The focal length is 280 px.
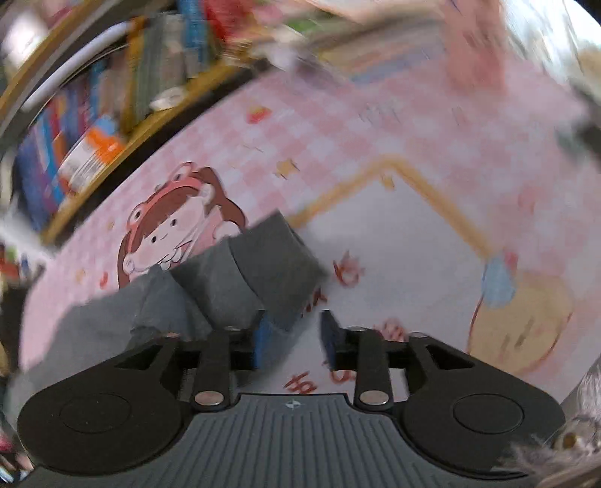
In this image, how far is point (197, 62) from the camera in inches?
17.48

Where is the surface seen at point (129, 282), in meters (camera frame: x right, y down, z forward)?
(-0.208, 0.042, 0.319)

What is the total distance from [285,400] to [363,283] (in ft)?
0.522

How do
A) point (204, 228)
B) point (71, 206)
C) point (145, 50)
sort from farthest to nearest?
point (71, 206) > point (145, 50) > point (204, 228)

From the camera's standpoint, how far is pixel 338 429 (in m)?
0.047

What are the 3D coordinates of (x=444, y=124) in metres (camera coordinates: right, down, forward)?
(0.160, -0.130, 0.238)

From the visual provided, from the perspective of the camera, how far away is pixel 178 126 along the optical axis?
1.572 ft

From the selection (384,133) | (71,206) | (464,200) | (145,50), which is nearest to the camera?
(464,200)

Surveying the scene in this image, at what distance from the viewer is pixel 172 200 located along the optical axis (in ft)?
1.163

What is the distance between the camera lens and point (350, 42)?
0.964 ft

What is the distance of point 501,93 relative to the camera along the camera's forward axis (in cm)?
22.5

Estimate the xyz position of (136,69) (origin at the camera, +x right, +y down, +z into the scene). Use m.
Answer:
(-0.290, -0.342, 0.391)

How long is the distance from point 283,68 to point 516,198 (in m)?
0.334

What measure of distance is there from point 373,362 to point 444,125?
269 millimetres

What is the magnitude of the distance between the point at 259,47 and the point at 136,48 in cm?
23.6

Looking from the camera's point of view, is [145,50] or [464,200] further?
[145,50]

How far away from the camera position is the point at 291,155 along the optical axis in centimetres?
30.0

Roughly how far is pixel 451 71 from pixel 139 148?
0.569 meters

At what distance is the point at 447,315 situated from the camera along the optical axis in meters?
0.169

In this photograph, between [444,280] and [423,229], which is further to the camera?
[423,229]

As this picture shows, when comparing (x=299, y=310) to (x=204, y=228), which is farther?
(x=204, y=228)

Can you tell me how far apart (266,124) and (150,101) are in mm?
296

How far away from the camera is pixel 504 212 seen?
0.586ft
